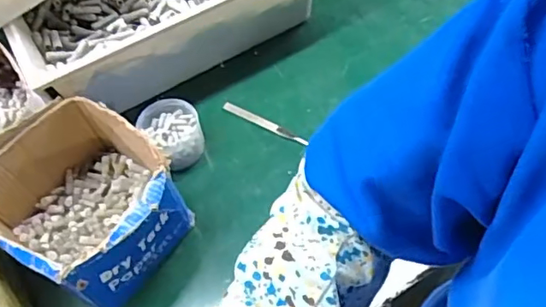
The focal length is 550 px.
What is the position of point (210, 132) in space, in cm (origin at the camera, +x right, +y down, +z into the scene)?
(-7.2, -2.4, 63.4)

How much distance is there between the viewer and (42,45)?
642mm

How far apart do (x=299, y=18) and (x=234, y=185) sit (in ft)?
0.780

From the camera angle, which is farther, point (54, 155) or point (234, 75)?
point (234, 75)

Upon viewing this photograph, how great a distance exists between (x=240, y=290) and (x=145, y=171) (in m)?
0.293

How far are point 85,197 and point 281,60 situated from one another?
0.913 ft

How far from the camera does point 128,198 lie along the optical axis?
0.543m

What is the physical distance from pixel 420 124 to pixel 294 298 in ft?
0.371

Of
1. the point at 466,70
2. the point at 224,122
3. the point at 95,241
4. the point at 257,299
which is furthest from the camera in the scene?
the point at 224,122

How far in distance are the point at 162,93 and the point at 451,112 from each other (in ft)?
1.569

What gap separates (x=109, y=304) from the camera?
20.50 inches

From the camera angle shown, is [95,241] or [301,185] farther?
[95,241]

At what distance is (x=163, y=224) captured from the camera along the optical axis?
51.2cm

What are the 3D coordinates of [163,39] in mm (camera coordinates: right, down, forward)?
(-115, -120, 579)

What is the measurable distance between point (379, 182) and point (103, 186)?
0.371m

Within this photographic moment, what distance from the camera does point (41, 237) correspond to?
1.790 feet

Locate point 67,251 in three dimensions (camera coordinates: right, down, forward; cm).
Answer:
(-19.0, 9.0, 52.2)

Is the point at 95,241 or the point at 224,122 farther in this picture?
the point at 224,122

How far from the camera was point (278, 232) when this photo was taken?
0.314m

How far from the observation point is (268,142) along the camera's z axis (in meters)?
0.618

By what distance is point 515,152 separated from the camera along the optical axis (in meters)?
0.239

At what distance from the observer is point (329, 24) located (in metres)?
0.696

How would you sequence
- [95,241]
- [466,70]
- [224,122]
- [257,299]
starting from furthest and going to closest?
1. [224,122]
2. [95,241]
3. [257,299]
4. [466,70]
